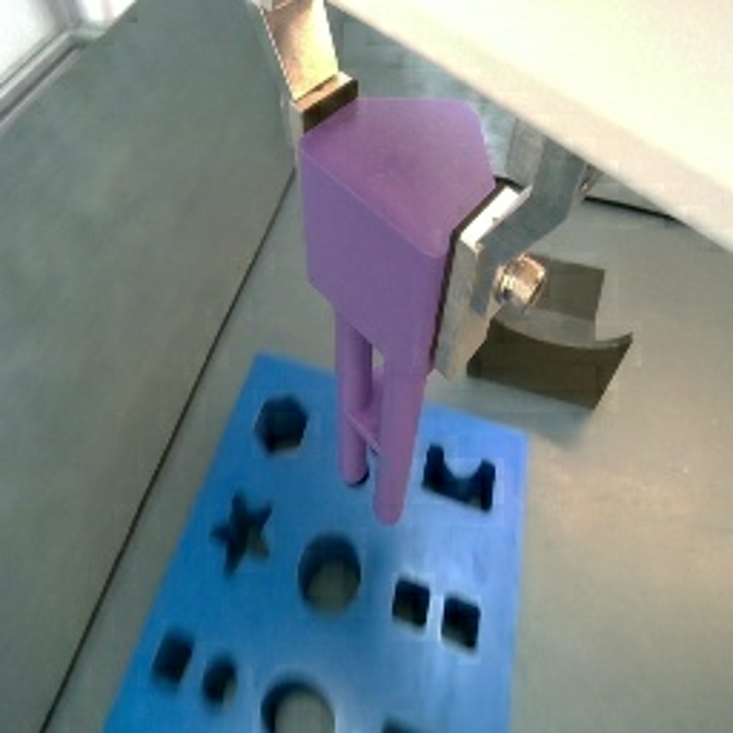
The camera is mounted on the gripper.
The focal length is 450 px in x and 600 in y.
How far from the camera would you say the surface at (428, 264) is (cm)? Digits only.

13

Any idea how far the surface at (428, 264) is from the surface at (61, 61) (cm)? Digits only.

91

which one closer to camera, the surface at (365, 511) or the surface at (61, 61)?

surface at (365, 511)

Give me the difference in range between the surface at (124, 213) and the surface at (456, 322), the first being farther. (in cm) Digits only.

24

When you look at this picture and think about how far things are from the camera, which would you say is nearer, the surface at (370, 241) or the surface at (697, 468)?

surface at (370, 241)

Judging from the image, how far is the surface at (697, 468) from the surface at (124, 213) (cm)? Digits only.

51

